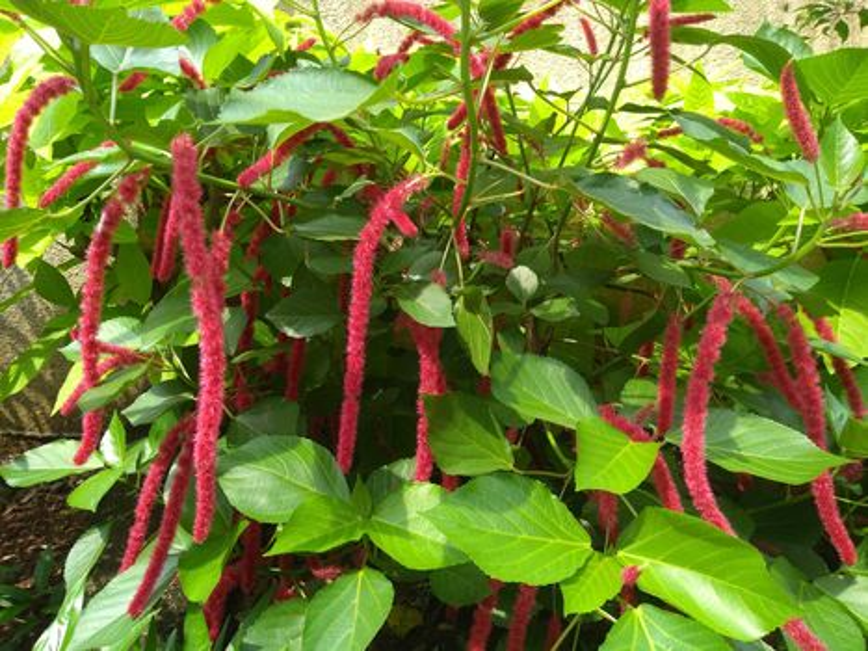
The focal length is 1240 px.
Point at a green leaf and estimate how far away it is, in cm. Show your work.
Position in the image: (705, 573)
Edge pixels: (629, 527), (789, 620)
Size in pixels = sqrt((789 - 629)^2 + (620 - 527)^2) = 185 px
Real size: about 14.0 cm
Distance = focal length * real size / size in pixels = 1240 * 14.0 / 185 = 93.8 cm
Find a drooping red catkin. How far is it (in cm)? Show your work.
Position in the image: (205, 320)
Edge pixels: (186, 134), (205, 536)
Size in pixels = sqrt((205 - 186)^2 + (536 - 134)^2) = 402 px
Real size: about 29.5 cm
Distance = focal length * real size / size in pixels = 1240 * 29.5 / 402 = 91.0 cm
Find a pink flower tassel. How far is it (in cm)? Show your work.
Position in the image: (363, 311)
Edge pixels: (341, 467), (396, 185)
Size in pixels = sqrt((396 - 341)^2 + (467 - 185)^2) = 287 px
Real size: about 23.5 cm
Distance = focal length * real size / size in pixels = 1240 * 23.5 / 287 = 101.5 cm
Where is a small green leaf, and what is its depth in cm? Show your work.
Position in the image: (513, 529)
Edge pixels: (443, 503), (586, 557)
Size in pixels = sqrt((586 - 443)^2 + (557 - 503)^2) = 153 px
Real size: about 12.1 cm
Distance = focal length * real size / size in pixels = 1240 * 12.1 / 153 = 98.1 cm
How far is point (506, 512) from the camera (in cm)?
99.4
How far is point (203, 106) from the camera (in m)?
1.16
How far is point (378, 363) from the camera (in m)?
1.34
